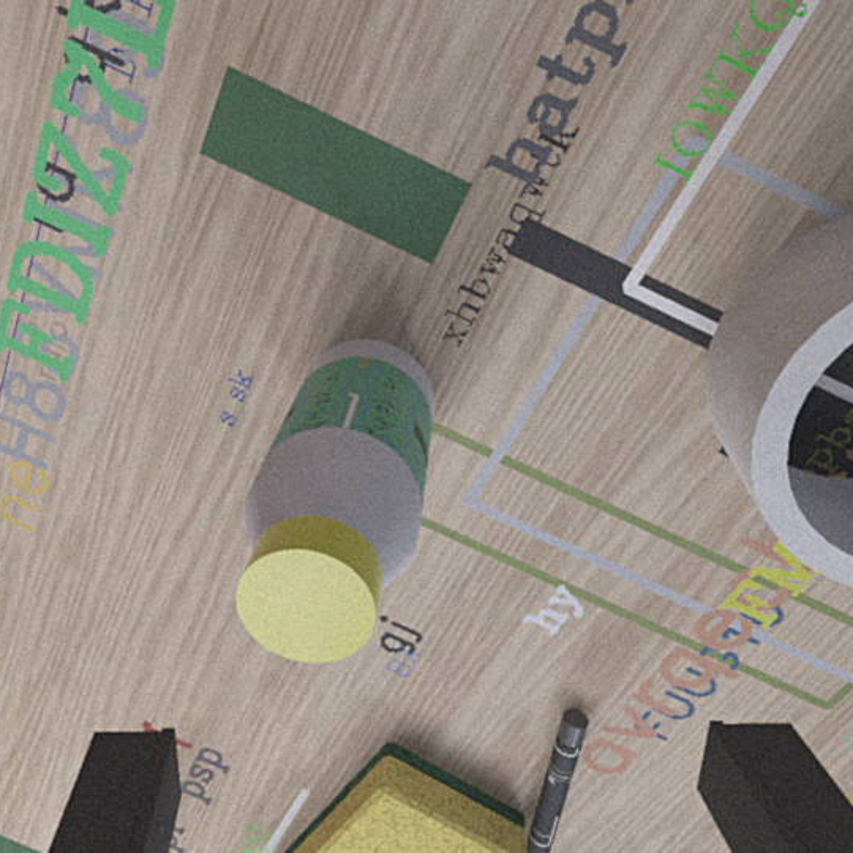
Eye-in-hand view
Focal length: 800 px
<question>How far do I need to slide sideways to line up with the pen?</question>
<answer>right by 7 centimetres</answer>
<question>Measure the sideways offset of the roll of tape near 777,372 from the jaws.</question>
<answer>right by 9 centimetres</answer>
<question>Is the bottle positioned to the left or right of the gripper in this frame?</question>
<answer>left</answer>
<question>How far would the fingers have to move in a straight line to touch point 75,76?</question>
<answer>21 centimetres</answer>
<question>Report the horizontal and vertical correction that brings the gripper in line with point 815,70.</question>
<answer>right by 10 centimetres, up by 11 centimetres</answer>
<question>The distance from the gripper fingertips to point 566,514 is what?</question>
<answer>15 centimetres</answer>
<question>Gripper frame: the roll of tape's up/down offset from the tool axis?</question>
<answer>up by 4 centimetres</answer>
